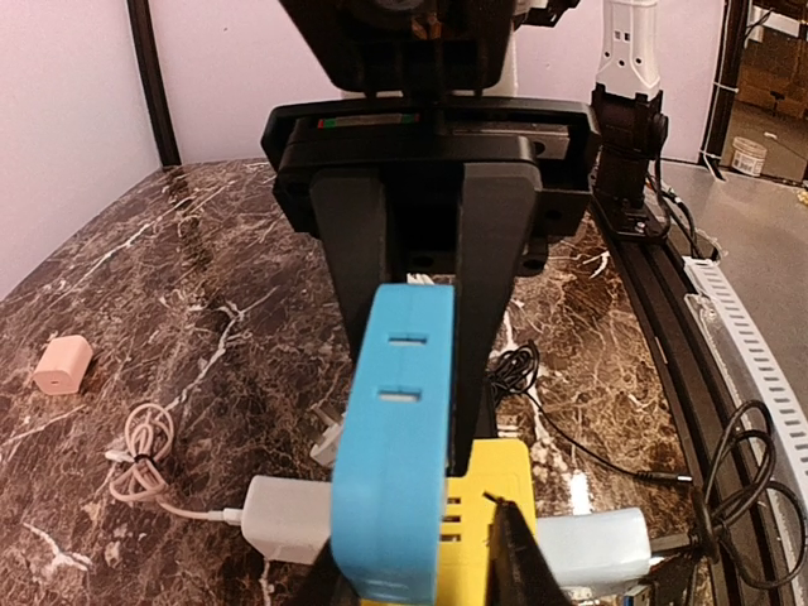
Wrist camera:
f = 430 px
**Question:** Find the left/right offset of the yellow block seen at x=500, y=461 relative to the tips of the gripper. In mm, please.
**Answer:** 32 to the right

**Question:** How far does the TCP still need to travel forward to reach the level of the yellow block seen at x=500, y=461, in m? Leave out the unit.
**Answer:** 0.038

